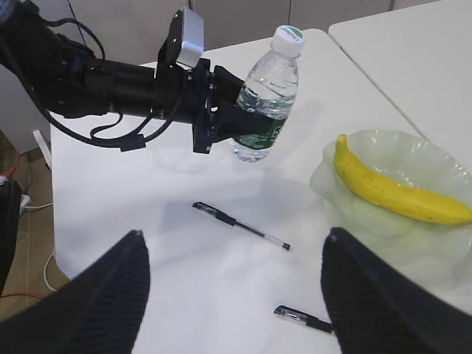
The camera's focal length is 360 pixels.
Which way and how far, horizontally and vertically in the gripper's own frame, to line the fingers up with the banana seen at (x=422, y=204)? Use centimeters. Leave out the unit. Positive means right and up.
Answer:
[25.7, -17.9]
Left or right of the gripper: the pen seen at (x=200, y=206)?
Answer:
left
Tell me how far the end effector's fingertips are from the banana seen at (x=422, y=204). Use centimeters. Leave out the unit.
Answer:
44.3
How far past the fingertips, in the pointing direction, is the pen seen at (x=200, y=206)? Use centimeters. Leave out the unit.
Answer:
36.4
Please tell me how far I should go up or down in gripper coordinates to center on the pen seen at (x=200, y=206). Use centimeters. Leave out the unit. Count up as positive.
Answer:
-20.8
